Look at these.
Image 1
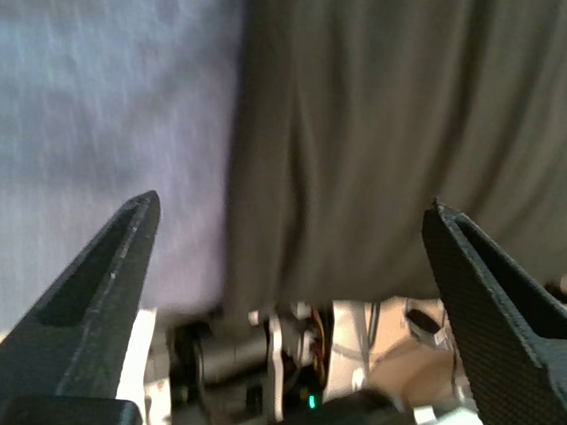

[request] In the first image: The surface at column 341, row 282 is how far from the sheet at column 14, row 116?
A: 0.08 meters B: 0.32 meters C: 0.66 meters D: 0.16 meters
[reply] D
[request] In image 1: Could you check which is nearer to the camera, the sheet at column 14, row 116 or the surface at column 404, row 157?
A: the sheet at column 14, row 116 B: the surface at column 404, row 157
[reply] A
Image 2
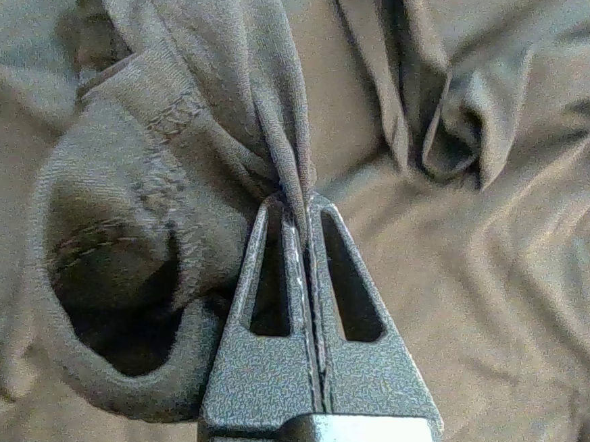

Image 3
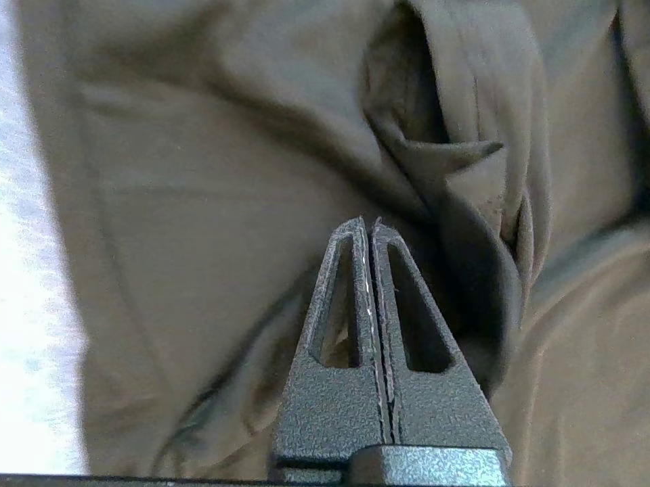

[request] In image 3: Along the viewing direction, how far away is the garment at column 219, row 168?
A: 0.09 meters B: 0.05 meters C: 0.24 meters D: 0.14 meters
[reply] D
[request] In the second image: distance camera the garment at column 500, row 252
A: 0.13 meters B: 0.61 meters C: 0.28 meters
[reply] C
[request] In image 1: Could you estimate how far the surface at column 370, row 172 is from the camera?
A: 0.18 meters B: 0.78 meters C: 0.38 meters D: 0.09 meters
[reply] A
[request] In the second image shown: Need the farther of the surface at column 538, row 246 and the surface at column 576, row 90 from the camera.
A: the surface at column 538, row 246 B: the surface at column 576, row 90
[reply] A
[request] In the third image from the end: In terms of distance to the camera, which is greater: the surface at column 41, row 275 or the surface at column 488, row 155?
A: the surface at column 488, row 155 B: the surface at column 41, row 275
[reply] A
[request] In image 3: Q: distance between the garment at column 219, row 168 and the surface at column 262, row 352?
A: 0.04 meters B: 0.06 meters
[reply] B
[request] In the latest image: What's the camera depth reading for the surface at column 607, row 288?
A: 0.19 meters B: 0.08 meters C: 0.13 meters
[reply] A
